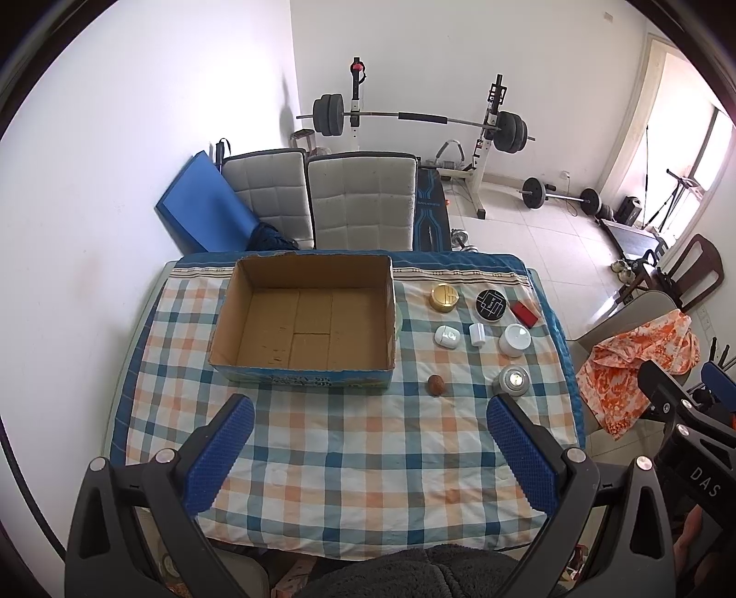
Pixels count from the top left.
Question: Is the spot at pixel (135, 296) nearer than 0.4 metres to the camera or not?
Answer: No

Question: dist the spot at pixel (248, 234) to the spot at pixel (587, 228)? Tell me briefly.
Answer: roughly 2.840 metres

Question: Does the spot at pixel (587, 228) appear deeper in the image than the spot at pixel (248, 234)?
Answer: Yes

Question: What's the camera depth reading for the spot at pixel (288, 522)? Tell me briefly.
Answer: It's about 0.377 metres away.

